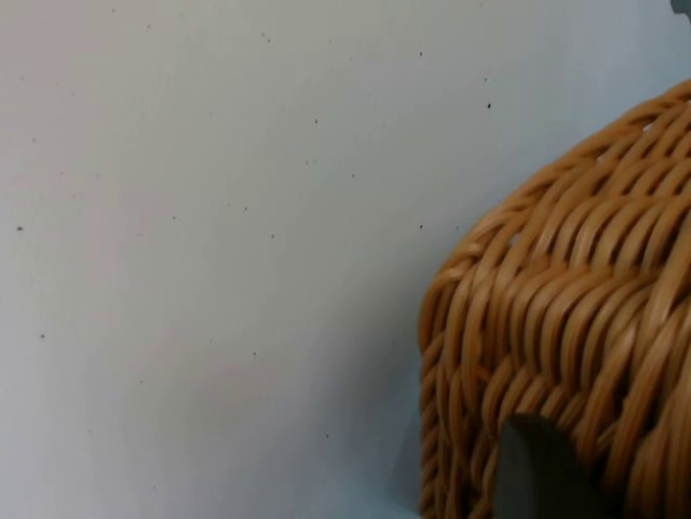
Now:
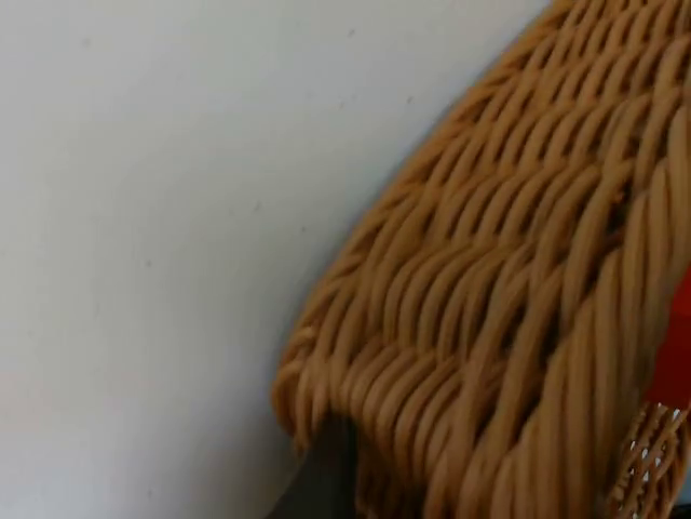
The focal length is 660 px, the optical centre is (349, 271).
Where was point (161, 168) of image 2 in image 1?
[200, 159]
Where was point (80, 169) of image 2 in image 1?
[156, 143]
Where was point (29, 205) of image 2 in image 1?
[124, 154]
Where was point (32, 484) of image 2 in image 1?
[75, 337]
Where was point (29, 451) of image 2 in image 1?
[80, 312]
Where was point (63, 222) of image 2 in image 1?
[139, 171]
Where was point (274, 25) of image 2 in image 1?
[282, 98]
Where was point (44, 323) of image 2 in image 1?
[112, 230]
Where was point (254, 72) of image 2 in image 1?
[264, 122]
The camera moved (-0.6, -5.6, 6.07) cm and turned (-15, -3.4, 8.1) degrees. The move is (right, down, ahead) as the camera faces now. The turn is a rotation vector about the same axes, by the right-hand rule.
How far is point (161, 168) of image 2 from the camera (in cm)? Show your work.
Match in image 1: (200, 159)
Lens distortion: small
Corrected for the turn = (200, 159) rotated by (15, 3.4, -8.1) degrees = (203, -6)
Disparity in y = -6 − 168 = -174 px
Pixels from centre = -6 − 271 = -277 px
Depth = (focal length × move down − pixels from centre × move ahead) / disparity = (660 × (-5.6) − (-277) × 6.07) / (-174) = (-3696 − (-1681.39)) / (-174) = -2014.61 / (-174) = 11.6 cm
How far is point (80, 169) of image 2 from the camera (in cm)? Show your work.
Match in image 1: (156, 143)
Lens distortion: small
Corrected for the turn = (156, 143) rotated by (15, 3.4, -8.1) degrees = (154, -17)
Disparity in y = -17 − 169 = -186 px
Pixels from centre = -17 − 271 = -288 px
Depth = (focal length × move down − pixels from centre × move ahead) / disparity = (660 × (-5.6) − (-288) × 6.07) / (-186) = (-3696 − (-1748.16)) / (-186) = -1947.84 / (-186) = 10.5 cm
